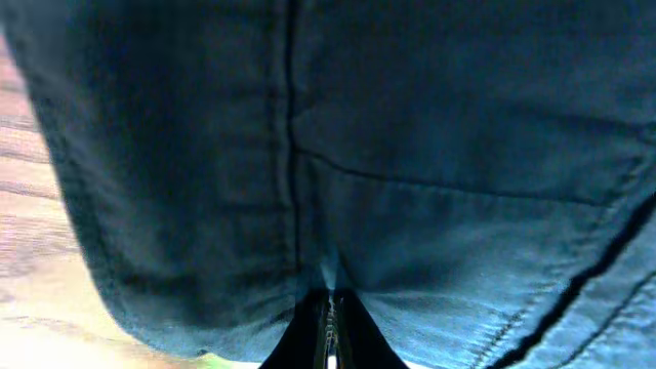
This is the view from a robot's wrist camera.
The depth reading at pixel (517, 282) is 9.2 cm.
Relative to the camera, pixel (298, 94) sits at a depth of 6.2 cm.
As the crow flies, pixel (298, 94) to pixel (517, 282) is 7.9 cm.
